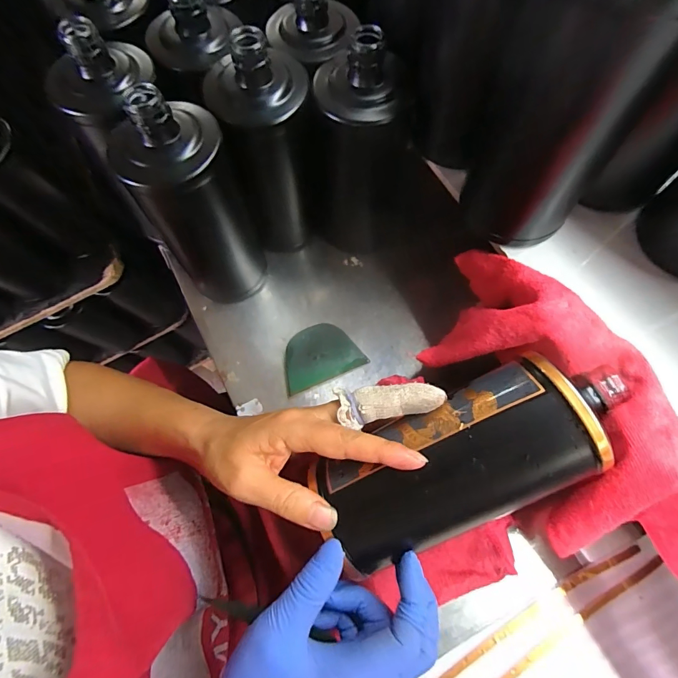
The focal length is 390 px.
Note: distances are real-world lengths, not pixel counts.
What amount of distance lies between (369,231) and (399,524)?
30.0 cm

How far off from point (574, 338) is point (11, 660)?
0.35 m

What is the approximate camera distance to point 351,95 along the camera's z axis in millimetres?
284

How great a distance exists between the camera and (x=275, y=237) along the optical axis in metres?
0.43

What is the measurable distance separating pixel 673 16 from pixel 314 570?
301 mm

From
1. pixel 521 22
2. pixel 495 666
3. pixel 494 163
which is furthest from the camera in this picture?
pixel 495 666

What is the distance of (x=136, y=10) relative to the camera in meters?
0.33

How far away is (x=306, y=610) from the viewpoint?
0.679 ft

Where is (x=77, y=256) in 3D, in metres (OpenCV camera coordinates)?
(-0.354, -0.111, 0.526)

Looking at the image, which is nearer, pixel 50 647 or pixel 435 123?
pixel 50 647

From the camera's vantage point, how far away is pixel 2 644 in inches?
7.64

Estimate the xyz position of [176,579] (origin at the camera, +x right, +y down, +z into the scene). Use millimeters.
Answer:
(-105, 155, 251)

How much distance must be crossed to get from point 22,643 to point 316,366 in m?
0.26

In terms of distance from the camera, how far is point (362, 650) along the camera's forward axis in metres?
0.20

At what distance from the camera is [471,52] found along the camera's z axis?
23.6cm

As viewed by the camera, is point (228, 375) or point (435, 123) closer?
point (435, 123)

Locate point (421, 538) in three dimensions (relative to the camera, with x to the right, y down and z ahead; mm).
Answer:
(49, 120, 234)

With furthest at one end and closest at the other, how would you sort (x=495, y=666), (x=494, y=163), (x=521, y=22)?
(x=495, y=666) > (x=494, y=163) > (x=521, y=22)

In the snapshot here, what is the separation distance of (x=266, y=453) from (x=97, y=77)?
29.3 centimetres

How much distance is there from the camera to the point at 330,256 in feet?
1.41

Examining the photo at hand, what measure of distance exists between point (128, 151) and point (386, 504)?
29.3 centimetres

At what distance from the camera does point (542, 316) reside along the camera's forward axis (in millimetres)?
245

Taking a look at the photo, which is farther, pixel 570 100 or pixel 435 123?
pixel 435 123
